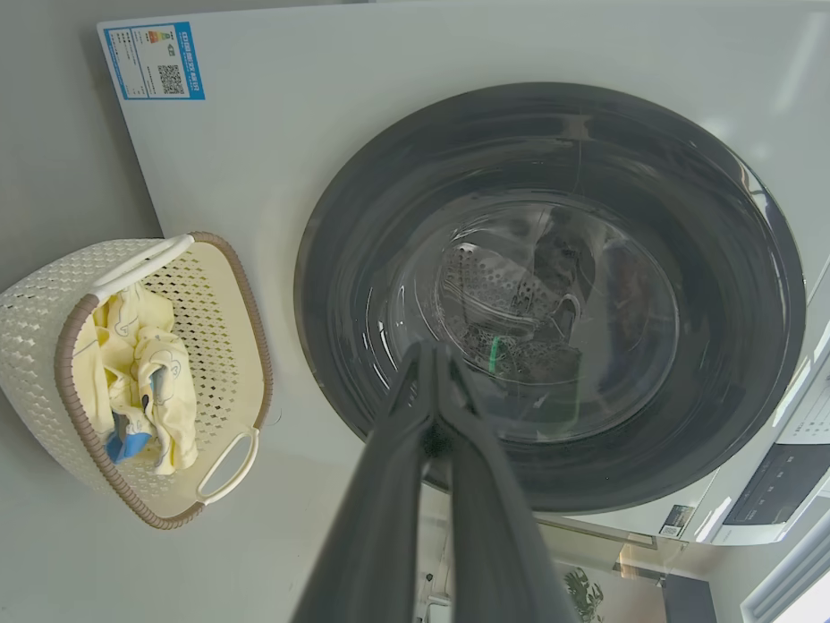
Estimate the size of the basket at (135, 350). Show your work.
Physical span ≈ 30.5 cm
Edges: (78, 251), (221, 497)
Span in pixels = √((221 − 78)² + (497 − 251)²) = 285 px
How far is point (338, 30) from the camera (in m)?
0.360
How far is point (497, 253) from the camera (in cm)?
48.1
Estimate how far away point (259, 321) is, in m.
0.549
